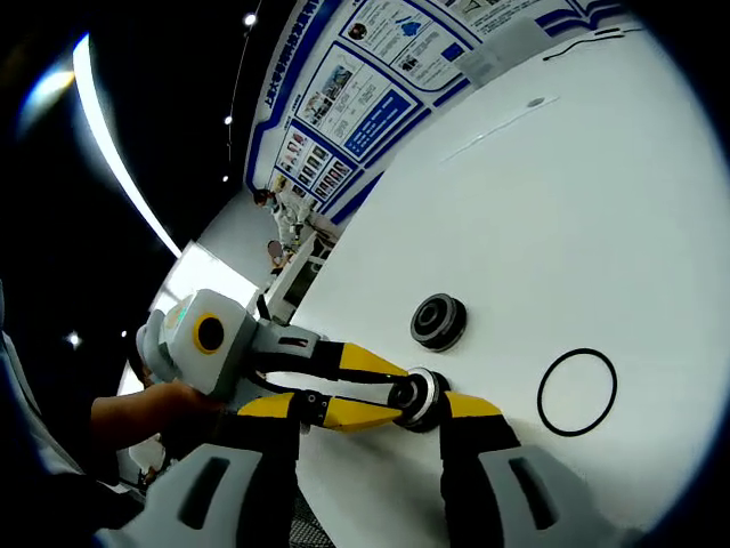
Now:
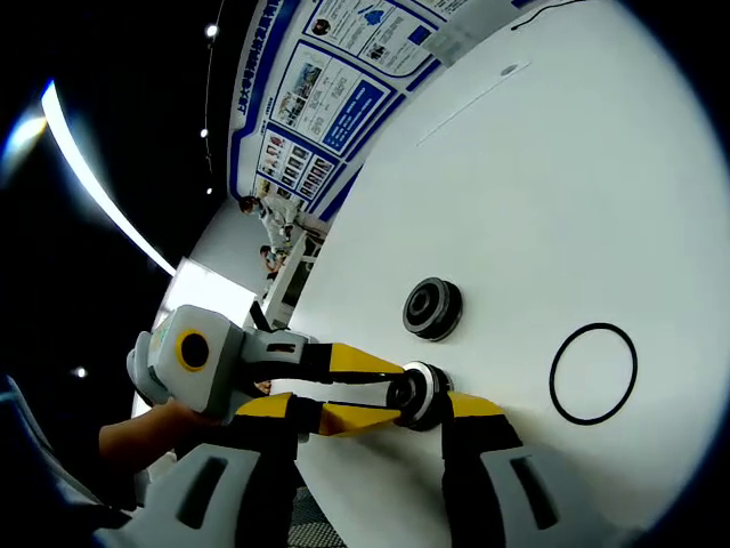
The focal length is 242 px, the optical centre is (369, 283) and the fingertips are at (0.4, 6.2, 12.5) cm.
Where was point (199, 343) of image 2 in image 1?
[215, 327]
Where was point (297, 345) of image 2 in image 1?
[309, 341]
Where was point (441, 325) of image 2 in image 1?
[445, 338]
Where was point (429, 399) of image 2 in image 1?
[429, 402]
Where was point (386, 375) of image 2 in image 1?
[391, 376]
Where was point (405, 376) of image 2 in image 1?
[408, 379]
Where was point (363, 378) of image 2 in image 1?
[368, 378]
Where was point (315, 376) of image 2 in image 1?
[323, 372]
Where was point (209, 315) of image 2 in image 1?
[227, 302]
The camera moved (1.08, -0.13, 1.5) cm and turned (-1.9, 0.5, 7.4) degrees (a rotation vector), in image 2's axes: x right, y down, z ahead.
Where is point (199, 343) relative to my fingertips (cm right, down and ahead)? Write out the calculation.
Same point in image 1: (215, 327)
Lens distortion: too large to triangulate
Estimated depth ≈ 13.3 cm
Right of the camera ≈ -11.8 cm
Down from the camera ≈ 4.1 cm
Offset = (right, down, depth) - fingertips = (-11.8, 4.1, 13.3) - (0.4, 6.2, 12.5) = (-12.2, -2.1, 0.8) cm
Between the fingers? no
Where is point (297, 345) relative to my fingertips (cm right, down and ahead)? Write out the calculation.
Same point in image 1: (309, 341)
Lens distortion: too large to triangulate
Estimated depth ≈ 16.1 cm
Right of the camera ≈ -5.1 cm
Down from the camera ≈ 4.4 cm
Offset = (right, down, depth) - fingertips = (-5.1, 4.4, 16.1) - (0.4, 6.2, 12.5) = (-5.5, -1.8, 3.6) cm
Between the fingers? no
